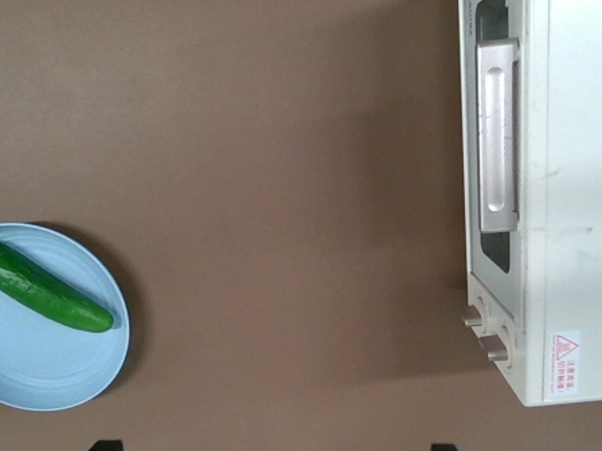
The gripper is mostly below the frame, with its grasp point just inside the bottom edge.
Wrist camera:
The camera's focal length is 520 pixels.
TCP advance needed to reach the white sticker (inches): 9
left or right from the gripper to the white sticker: right
the handle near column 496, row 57 target offset from the fingertips (inches; count left and down and forward as positive): -5, -7, +9
